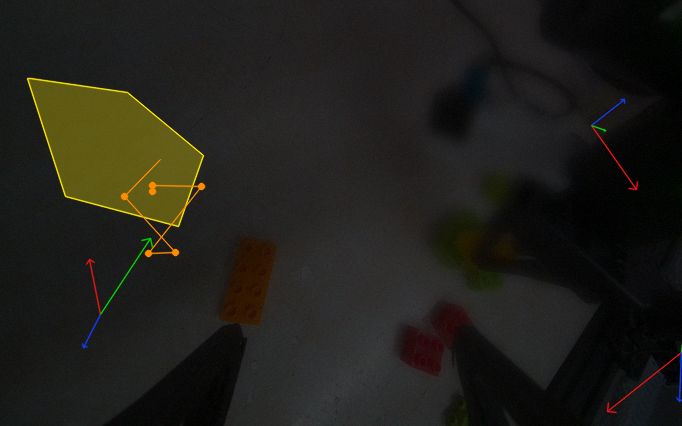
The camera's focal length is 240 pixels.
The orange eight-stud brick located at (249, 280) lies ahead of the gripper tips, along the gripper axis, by 9.0 centimetres.
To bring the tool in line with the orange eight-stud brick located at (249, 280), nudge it left.
